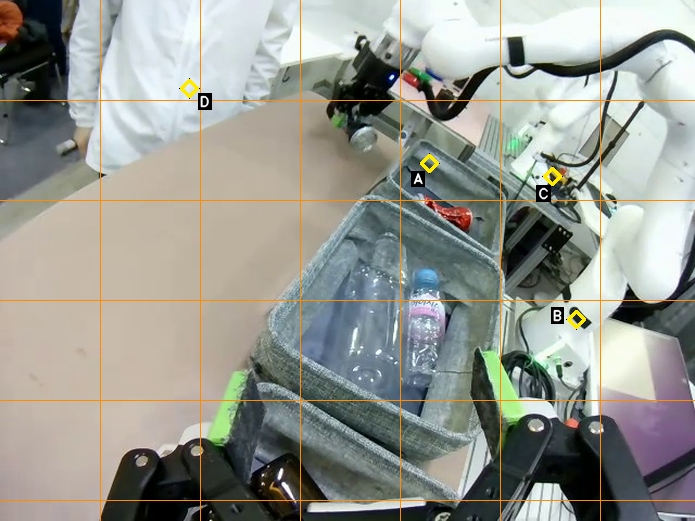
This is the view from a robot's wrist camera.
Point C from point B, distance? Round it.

Around 137 centimetres

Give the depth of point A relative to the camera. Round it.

Around 81 centimetres

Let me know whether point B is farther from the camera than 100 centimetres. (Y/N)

N

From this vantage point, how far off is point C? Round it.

Around 183 centimetres

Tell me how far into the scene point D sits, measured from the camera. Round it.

Around 66 centimetres

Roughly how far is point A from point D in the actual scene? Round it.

Around 51 centimetres

